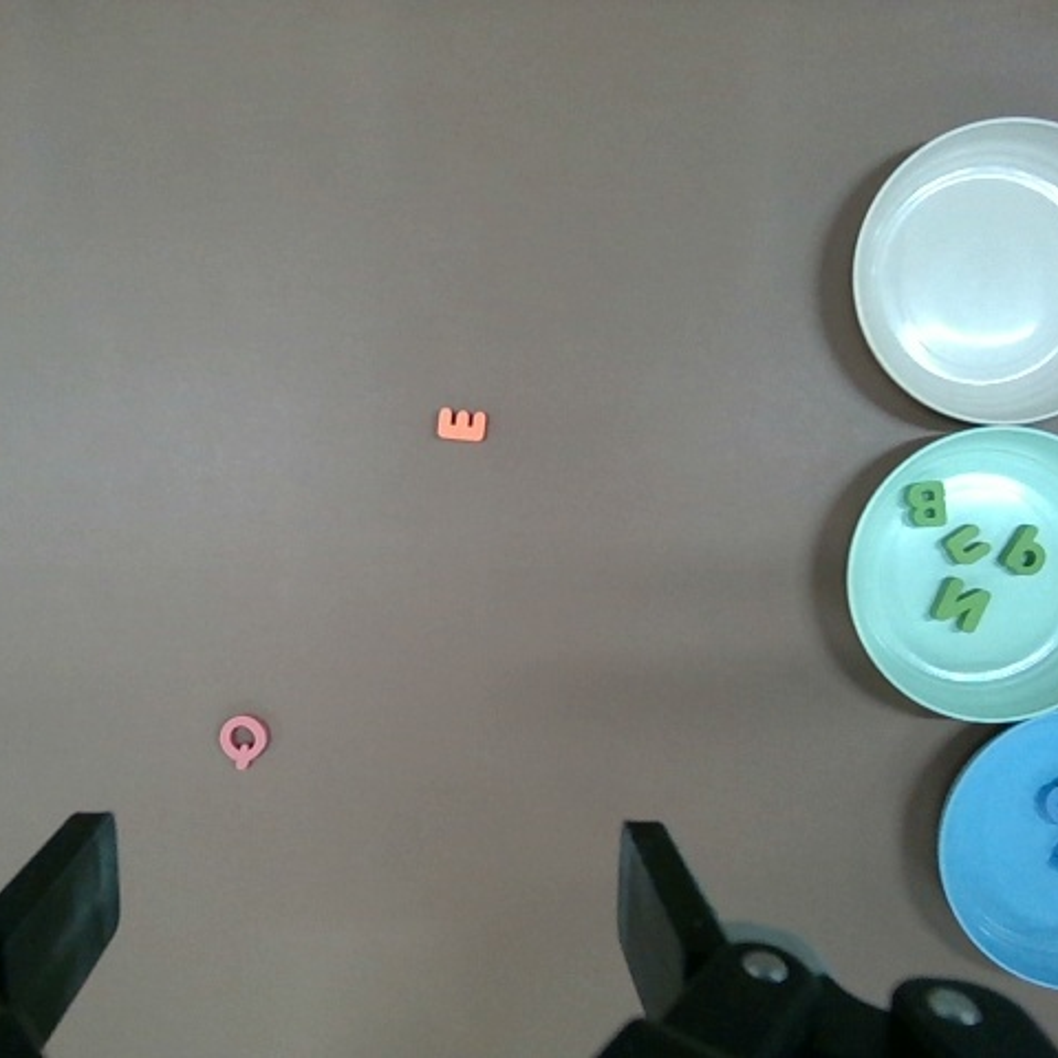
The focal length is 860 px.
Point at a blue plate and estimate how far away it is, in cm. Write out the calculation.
Position in the image: (1012, 882)
Edge pixels: (1029, 719), (1029, 981)
Span in the image = 981 - 719 = 262 px
Physical span ≈ 17.8 cm
Depth = focal length * physical span / span in the image = 860 * 17.8 / 262 = 58.4 cm
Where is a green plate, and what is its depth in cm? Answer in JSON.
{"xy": [1034, 651], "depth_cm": 58.3}
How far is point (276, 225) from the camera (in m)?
0.591
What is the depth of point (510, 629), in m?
0.601
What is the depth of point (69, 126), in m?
0.592
